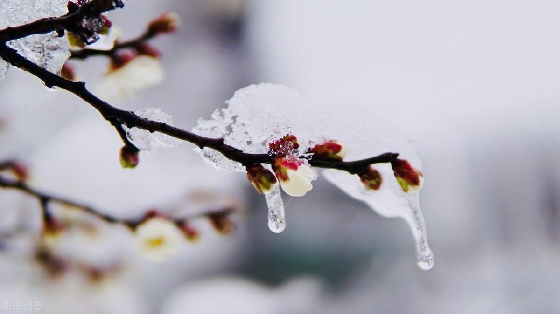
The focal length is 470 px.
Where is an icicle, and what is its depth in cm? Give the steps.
Pixel: (420, 235)
Endpoints: (411, 197), (427, 269)
Apparent span = sqrt((427 - 411)**2 + (269 - 197)**2) = 74 px
True span ~ 1.5 cm
Depth = focal length * true span / apparent span = 470 * 1.5 / 74 = 9.5 cm
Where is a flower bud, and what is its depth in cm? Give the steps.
Pixel: (157, 238)
Endpoints: (135, 235), (180, 242)
Apparent span = sqrt((180 - 135)**2 + (242 - 235)**2) = 46 px
True span ~ 1.5 cm
Depth = focal length * true span / apparent span = 470 * 1.5 / 46 = 15.3 cm
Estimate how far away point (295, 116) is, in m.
0.09
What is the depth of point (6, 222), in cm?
19.6
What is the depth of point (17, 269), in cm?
20.6
